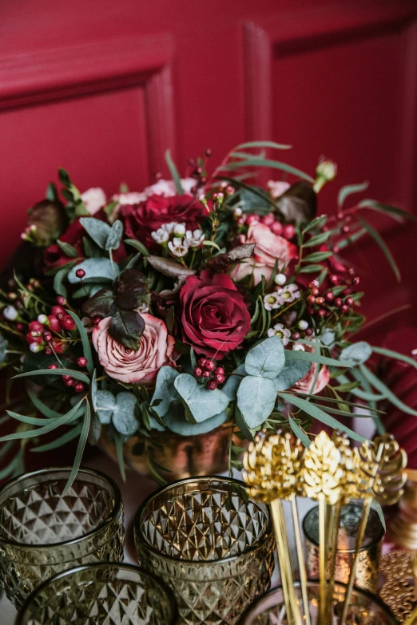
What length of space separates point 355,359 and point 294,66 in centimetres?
62

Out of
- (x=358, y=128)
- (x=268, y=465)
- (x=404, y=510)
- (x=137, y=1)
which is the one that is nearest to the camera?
(x=268, y=465)

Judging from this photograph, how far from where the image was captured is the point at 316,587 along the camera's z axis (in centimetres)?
36

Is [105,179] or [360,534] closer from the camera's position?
[360,534]

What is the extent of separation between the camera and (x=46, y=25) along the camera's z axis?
2.24 ft

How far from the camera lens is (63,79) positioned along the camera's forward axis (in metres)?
0.70

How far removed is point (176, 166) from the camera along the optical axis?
2.94 feet

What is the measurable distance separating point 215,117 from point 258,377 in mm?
550

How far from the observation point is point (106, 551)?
1.53 feet

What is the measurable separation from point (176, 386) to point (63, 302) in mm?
122

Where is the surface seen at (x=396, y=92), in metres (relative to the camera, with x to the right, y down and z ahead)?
(0.40, -0.46, 1.29)

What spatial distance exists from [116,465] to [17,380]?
5.9 inches

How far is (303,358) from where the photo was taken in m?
0.51

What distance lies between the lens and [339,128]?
1.18 metres

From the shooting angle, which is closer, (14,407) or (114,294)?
(114,294)

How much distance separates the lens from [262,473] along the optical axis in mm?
313

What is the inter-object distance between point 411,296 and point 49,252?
3.43 ft

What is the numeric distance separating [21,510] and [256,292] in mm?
285

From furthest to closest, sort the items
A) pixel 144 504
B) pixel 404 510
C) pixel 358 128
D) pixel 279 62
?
pixel 358 128
pixel 279 62
pixel 404 510
pixel 144 504

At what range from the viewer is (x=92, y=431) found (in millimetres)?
535

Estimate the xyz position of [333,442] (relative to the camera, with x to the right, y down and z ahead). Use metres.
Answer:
(0.07, 0.07, 0.33)

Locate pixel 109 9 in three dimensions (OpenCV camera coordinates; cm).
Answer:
(-12, -37, 74)
